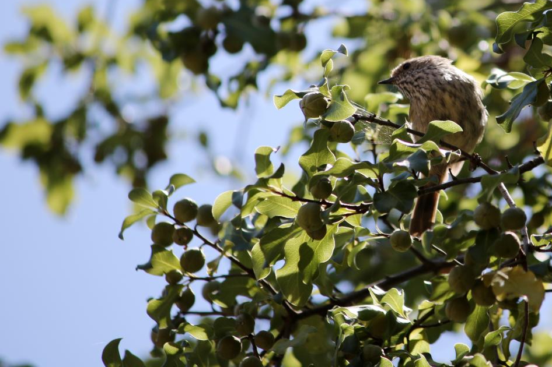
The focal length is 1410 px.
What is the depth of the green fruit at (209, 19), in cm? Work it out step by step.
Opposite edges: (196, 17), (220, 17)
Actual size ≈ 13.5 cm
Apparent size = 220 − 196 = 24 px
Distance = focal length × actual size / apparent size = 1410 × 13.5 / 24 = 793.1 cm
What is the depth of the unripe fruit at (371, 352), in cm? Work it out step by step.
Opposite edges: (361, 354), (382, 354)
Actual size ≈ 7.0 cm
Apparent size = 382 − 361 = 21 px
Distance = focal length × actual size / apparent size = 1410 × 7.0 / 21 = 470.0 cm
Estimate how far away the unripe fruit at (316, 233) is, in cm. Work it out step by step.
Opposite edges: (306, 234), (326, 226)
Actual size ≈ 7.2 cm
Apparent size = √((326 − 306)² + (234 − 226)²) = 22 px
Distance = focal length × actual size / apparent size = 1410 × 7.2 / 22 = 461.5 cm
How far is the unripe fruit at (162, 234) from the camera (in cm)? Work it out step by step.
Opposite edges: (162, 221), (162, 247)
Actual size ≈ 10.0 cm
Apparent size = 247 − 221 = 26 px
Distance = focal length × actual size / apparent size = 1410 × 10.0 / 26 = 542.3 cm
